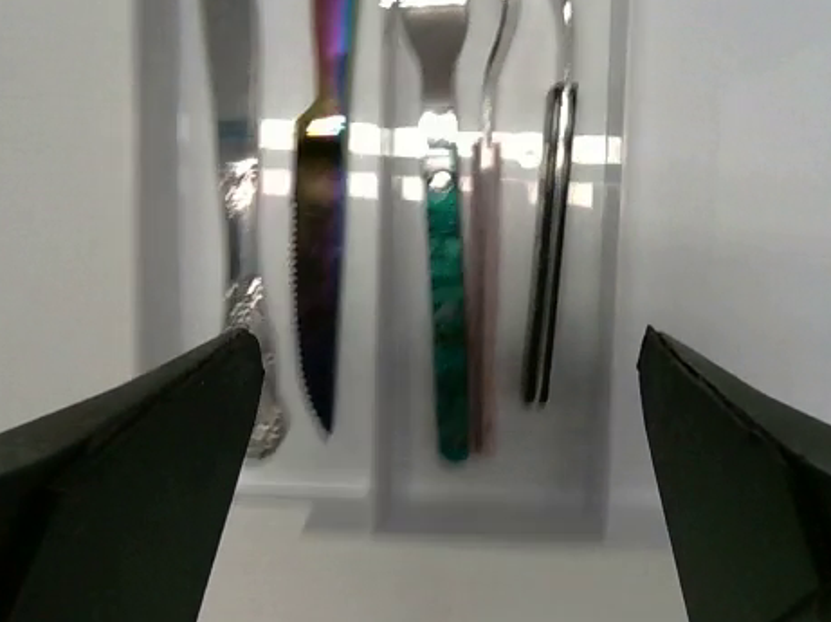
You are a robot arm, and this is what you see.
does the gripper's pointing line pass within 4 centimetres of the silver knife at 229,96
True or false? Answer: false
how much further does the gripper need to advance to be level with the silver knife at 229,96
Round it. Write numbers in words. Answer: thirteen centimetres
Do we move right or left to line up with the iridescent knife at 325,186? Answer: left
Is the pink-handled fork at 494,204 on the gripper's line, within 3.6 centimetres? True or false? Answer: false
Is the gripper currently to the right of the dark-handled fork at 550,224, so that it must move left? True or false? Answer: false
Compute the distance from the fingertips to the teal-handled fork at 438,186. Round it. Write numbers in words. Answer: twelve centimetres
